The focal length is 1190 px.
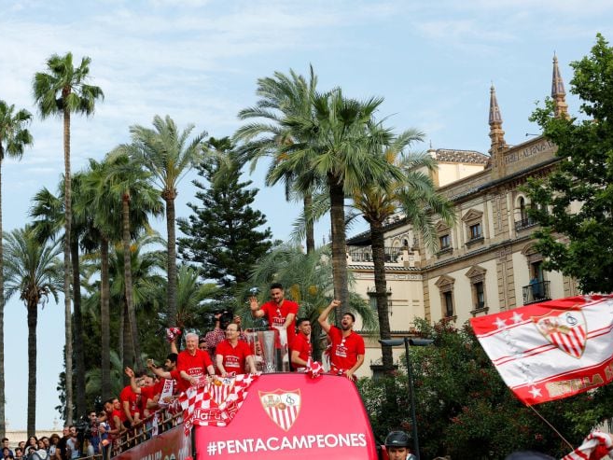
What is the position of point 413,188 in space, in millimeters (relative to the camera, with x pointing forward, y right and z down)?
(37348, 3374, -1320)

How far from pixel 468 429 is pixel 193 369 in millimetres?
21586

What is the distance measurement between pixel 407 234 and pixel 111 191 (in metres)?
25.0

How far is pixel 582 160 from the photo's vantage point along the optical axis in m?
29.0

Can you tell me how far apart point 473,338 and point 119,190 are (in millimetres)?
16332

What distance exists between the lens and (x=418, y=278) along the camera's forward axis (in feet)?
219

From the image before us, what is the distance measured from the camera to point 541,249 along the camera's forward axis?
93.0 feet

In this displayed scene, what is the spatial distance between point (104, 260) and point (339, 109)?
21517 mm

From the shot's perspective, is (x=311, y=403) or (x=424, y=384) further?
(x=424, y=384)

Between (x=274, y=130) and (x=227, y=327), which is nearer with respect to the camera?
(x=227, y=327)

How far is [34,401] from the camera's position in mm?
56172

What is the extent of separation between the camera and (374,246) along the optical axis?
1438 inches

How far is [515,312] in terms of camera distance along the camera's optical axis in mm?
11127

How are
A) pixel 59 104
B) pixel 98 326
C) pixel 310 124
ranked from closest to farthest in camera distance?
pixel 310 124
pixel 59 104
pixel 98 326

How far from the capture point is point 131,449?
52.4 ft

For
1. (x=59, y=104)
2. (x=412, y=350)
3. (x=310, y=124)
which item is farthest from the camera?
(x=59, y=104)

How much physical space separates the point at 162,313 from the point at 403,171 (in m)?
38.2

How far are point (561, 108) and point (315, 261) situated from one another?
67.7 ft

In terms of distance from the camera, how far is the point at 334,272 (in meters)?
32.8

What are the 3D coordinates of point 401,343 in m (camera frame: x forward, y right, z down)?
(23.94, 1.92, 2.29)

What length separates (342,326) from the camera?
15.8 meters

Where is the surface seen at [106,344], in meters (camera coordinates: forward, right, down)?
(51.77, -8.71, 5.00)

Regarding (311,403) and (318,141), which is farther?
(318,141)
